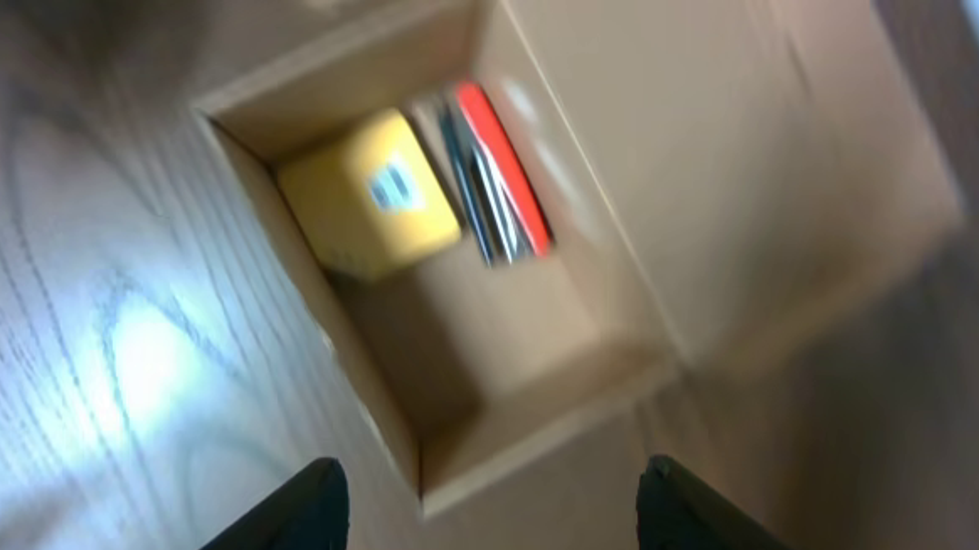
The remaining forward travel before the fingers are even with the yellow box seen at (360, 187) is 0.231 meters.
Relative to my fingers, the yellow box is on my left.
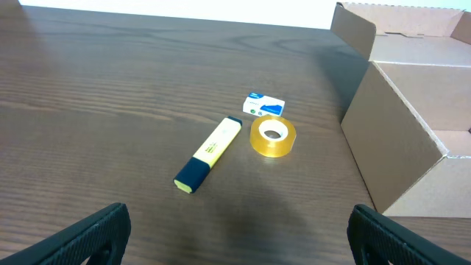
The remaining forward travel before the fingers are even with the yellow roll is 0.174 meters.
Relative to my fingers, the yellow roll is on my right.
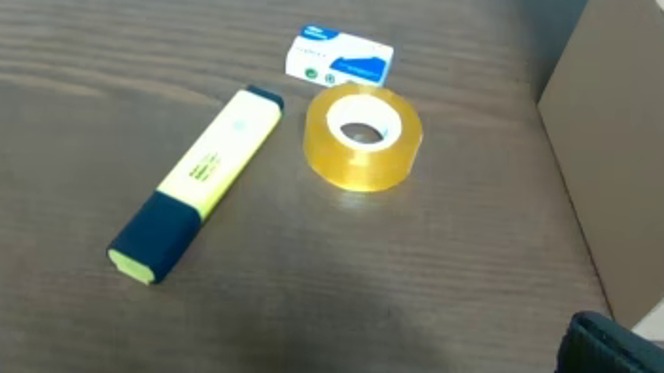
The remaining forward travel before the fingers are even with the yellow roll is 0.173 meters.
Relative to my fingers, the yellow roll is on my right.
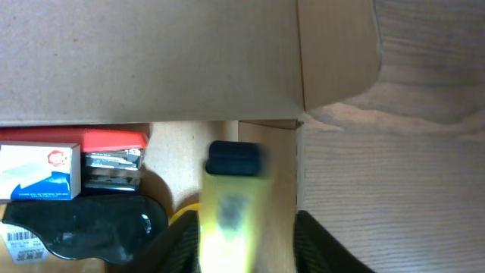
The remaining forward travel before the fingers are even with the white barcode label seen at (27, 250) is 0.032 meters.
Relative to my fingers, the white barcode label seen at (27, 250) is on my left.
